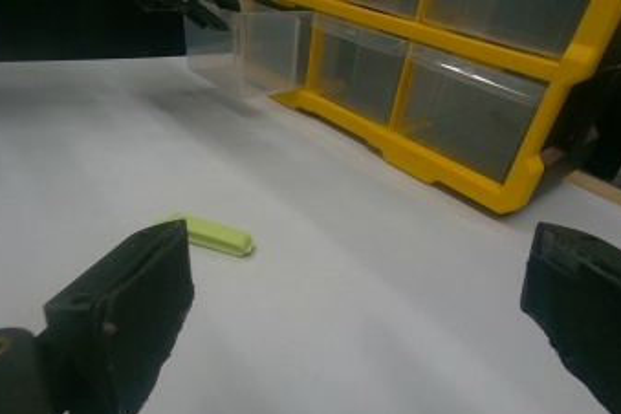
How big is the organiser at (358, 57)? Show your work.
Physical span ≈ 7.8 cm
Opposite edges: (341, 104), (362, 28)
Apparent span = sqrt((362 - 341)^2 + (104 - 28)^2) = 79 px
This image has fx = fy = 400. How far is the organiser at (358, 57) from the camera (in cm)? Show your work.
Depth = focal length * physical span / apparent span = 400 * 7.8 / 79 = 39.5 cm
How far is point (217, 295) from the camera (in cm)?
21.5
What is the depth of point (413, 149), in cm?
35.2
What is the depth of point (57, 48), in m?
0.516
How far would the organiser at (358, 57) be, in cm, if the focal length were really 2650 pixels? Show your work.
Depth = focal length * physical span / apparent span = 2650 * 7.8 / 79 = 261.6 cm
